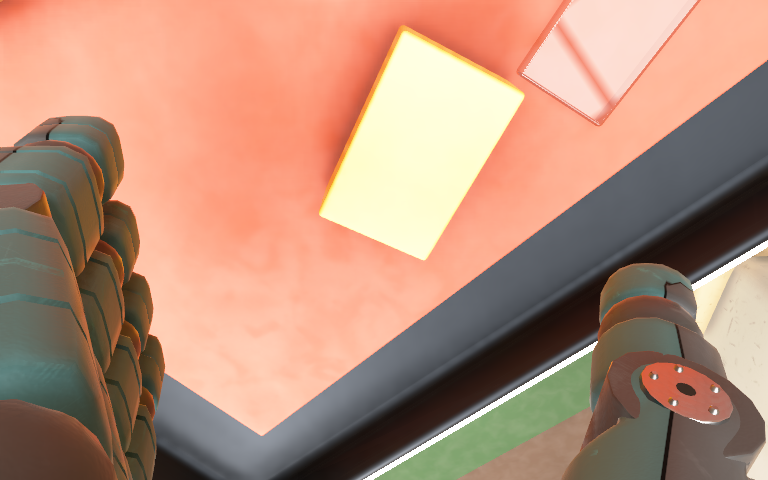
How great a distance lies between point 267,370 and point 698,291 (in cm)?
59.1

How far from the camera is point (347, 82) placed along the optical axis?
0.757ft

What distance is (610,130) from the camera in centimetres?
24.1

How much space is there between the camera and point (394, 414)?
1.095ft

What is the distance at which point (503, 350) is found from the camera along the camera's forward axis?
30.2cm

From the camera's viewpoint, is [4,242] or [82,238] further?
[82,238]

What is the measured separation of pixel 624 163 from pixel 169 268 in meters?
0.257

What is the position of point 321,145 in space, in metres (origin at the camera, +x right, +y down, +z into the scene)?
(-0.032, -0.048, 0.245)

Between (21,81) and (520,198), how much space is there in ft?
0.837

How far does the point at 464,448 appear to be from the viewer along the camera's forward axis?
146.6cm

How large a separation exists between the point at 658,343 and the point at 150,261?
257 mm

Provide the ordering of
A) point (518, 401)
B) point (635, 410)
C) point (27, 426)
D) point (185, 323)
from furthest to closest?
point (518, 401)
point (185, 323)
point (635, 410)
point (27, 426)

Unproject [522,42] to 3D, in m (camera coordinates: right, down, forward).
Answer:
(0.064, -0.091, 0.222)

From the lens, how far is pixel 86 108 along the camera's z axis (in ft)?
0.779

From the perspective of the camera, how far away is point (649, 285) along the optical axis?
15.4 cm

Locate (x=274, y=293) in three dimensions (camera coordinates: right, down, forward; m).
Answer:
(-0.065, 0.032, 0.287)

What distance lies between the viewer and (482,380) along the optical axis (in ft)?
0.972

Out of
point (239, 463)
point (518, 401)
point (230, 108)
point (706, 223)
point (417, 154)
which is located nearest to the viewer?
point (417, 154)

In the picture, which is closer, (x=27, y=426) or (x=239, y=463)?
(x=27, y=426)

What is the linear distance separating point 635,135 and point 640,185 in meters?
0.034

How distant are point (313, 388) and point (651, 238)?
0.229 m

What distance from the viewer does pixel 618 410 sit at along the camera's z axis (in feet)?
0.347

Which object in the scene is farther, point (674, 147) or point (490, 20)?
point (674, 147)
